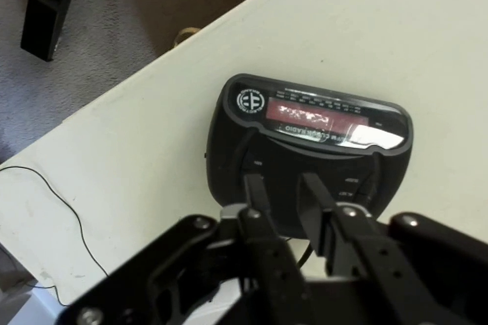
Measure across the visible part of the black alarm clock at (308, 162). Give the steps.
True span ≈ 13.3 cm
Opposite edges: (207, 141), (400, 182)
Span in the image = √((400 − 207)² + (182 − 141)²) = 197 px
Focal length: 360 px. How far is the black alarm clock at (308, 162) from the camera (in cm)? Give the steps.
Depth = focal length × true span / span in the image = 360 × 13.3 / 197 = 24.3 cm
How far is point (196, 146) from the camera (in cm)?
29.3
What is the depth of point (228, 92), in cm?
24.5
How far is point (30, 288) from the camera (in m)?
1.285
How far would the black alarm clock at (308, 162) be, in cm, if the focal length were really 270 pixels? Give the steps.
Depth = focal length × true span / span in the image = 270 × 13.3 / 197 = 18.2 cm
